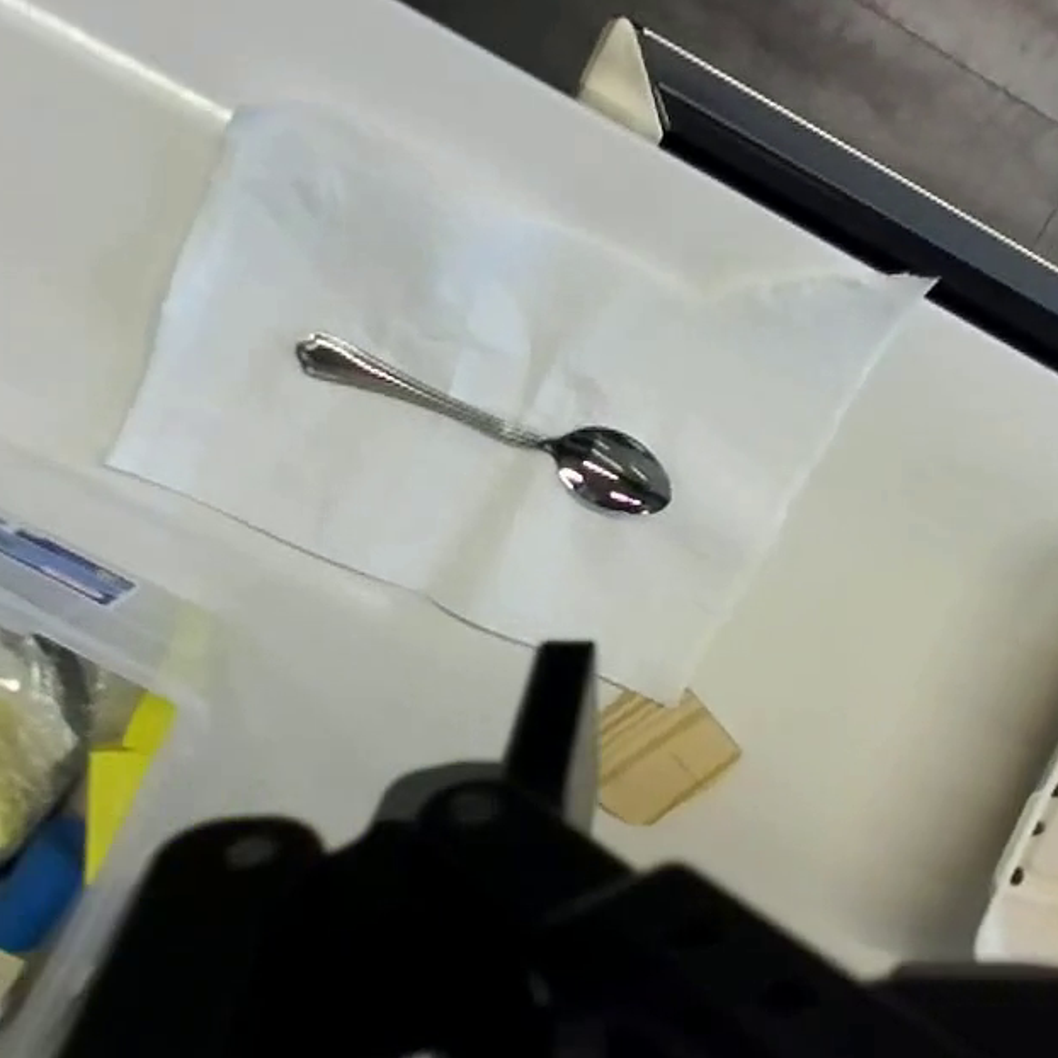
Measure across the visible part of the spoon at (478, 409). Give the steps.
True span: about 16.7 cm
Edges: (315, 335), (670, 498)
Span in pixels = sqrt((670 - 315)^2 + (498 - 335)^2) = 391 px
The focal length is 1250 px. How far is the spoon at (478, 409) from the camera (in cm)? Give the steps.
Distance from the camera = focal length * true span / span in pixels = 1250 * 16.7 / 391 = 53.4 cm
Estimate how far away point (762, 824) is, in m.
0.621
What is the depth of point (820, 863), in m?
0.631
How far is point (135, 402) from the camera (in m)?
0.532
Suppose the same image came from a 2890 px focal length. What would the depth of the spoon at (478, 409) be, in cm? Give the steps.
Distance from the camera = focal length * true span / span in pixels = 2890 * 16.7 / 391 = 123.4 cm
